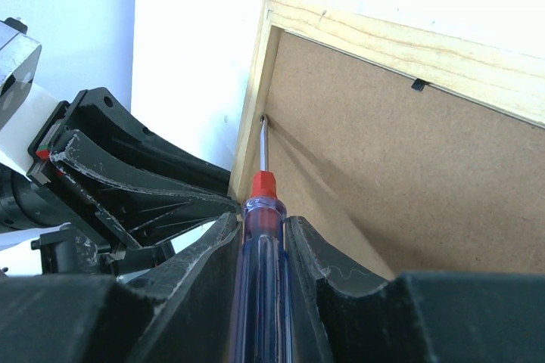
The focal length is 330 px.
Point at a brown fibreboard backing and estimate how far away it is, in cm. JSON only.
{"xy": [415, 173], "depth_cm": 13.0}
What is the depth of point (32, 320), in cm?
3.0
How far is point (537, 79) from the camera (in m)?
0.093
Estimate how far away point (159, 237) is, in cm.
24.4
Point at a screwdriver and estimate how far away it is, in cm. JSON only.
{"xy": [261, 306], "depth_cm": 10.5}
